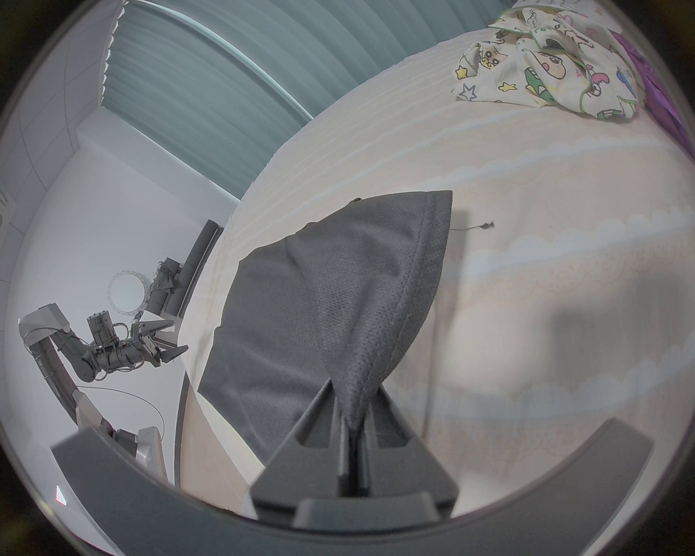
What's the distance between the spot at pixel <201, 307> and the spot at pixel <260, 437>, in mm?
567 millimeters
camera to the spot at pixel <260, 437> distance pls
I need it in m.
0.118 meters
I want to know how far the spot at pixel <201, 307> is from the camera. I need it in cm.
51.5 centimeters
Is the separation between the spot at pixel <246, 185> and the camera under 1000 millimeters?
no
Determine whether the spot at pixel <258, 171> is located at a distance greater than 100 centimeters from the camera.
yes
